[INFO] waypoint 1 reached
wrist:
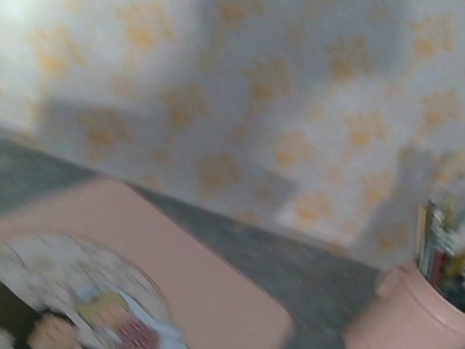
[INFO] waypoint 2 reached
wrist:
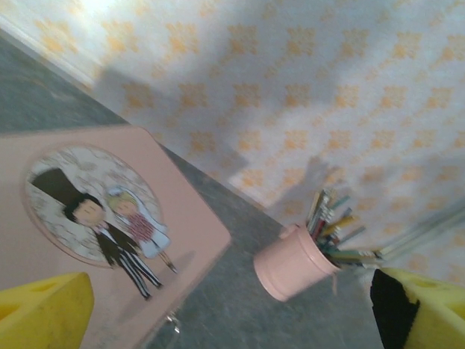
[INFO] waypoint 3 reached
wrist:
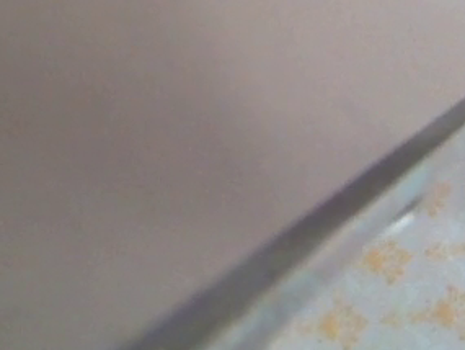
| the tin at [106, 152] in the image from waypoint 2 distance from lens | 27 centimeters |
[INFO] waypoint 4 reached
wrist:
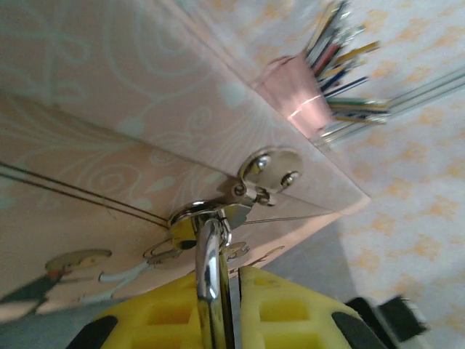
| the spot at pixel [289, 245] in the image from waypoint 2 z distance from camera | 46 centimeters |
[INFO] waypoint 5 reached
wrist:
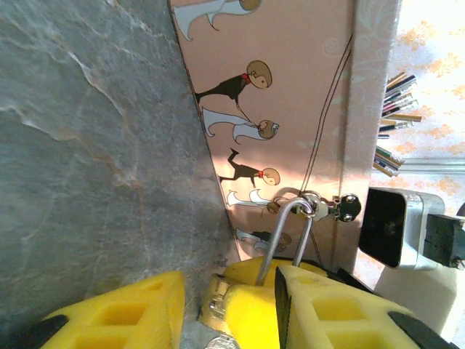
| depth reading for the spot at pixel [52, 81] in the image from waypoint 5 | 7 centimeters |
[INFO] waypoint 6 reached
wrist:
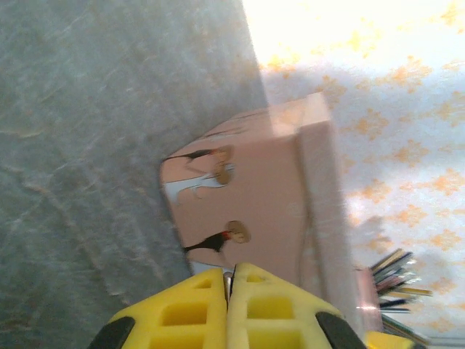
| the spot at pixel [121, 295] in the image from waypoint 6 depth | 11 centimeters |
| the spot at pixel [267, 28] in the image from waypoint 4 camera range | 49 centimeters |
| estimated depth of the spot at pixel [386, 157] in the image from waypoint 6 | 52 centimeters |
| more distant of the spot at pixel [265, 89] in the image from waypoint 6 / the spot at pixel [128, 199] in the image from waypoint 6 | The spot at pixel [265, 89] in the image from waypoint 6 |
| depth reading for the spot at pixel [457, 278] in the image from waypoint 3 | 75 centimeters |
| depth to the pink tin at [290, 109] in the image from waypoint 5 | 12 centimeters |
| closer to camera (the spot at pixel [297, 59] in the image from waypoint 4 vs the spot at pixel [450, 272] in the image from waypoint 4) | The spot at pixel [297, 59] in the image from waypoint 4 |
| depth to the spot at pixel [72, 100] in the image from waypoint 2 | 43 centimeters |
